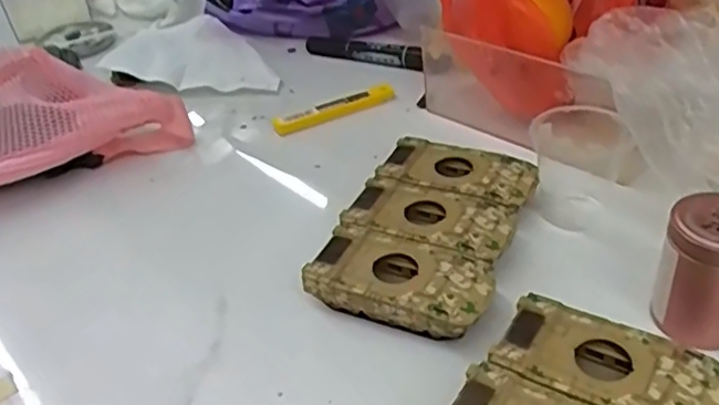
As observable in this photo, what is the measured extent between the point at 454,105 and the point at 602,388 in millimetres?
307

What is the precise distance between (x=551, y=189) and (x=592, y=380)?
0.153m

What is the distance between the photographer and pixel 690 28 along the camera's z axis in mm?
401

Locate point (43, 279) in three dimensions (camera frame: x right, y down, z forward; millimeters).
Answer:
(-214, 52, 466)

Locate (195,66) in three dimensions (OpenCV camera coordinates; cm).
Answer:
(-14.9, -12.3, 62.4)

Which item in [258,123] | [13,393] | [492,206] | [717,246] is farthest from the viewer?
[258,123]

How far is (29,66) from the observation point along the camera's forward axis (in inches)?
20.09

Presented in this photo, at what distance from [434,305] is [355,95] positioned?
0.835 ft

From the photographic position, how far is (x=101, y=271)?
46.9cm

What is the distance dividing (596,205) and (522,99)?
0.309ft

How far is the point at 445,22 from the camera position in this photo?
512 mm

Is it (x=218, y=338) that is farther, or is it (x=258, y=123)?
(x=258, y=123)

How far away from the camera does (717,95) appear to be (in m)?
0.384

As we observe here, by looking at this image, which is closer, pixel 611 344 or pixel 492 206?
pixel 611 344

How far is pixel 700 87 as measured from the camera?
38.6cm

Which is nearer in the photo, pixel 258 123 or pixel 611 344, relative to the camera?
pixel 611 344

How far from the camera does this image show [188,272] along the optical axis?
0.421 metres

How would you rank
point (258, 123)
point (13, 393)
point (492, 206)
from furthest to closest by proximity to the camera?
point (258, 123) > point (492, 206) > point (13, 393)

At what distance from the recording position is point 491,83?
0.493m

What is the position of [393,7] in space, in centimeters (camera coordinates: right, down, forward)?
(3.1, -18.1, 63.8)

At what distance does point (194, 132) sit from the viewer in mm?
530

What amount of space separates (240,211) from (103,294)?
105 millimetres

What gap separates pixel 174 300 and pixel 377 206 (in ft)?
0.431
